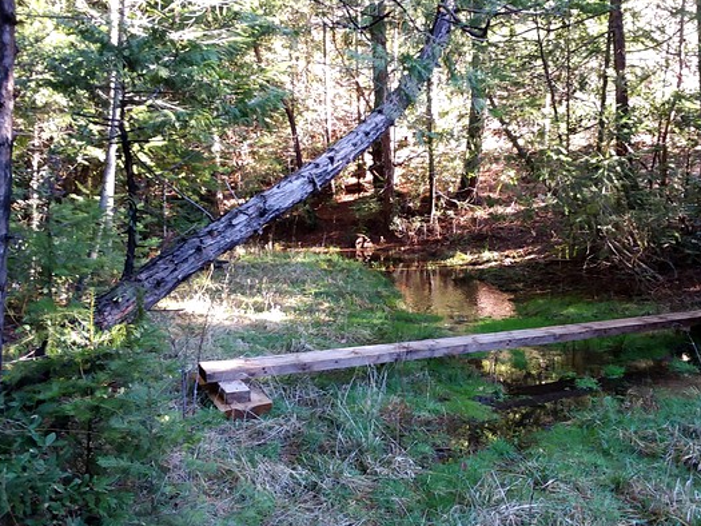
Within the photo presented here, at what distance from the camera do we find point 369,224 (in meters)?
17.1

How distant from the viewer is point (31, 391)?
2972 mm

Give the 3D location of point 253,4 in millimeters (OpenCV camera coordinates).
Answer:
(-1410, -3742, 9295)

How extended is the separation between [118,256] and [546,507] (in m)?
3.92

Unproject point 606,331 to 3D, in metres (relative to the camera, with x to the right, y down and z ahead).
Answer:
(2.94, 0.79, 7.33)

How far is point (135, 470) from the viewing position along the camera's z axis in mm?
2842

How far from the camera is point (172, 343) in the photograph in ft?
19.4

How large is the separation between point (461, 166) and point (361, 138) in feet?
29.0

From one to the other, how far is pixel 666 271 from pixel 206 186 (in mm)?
7448

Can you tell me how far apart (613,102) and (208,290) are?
283 inches

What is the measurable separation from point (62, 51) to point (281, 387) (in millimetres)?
4039

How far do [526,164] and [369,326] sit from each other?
179 inches

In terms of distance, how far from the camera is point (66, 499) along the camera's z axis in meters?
2.72

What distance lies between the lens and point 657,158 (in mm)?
10204

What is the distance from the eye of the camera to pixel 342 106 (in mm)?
19669

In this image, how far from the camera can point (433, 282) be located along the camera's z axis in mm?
12427

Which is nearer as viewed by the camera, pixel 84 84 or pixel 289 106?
pixel 84 84

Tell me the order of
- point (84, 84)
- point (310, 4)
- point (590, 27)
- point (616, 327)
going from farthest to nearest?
point (310, 4) > point (590, 27) > point (616, 327) > point (84, 84)

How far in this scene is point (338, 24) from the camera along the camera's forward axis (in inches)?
180

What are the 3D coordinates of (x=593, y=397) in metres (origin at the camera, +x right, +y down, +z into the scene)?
(2.40, 1.32, 6.31)

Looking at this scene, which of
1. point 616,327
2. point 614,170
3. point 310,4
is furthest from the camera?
point 310,4

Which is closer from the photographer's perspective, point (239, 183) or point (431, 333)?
point (431, 333)

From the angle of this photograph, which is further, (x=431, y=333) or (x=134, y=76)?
(x=431, y=333)
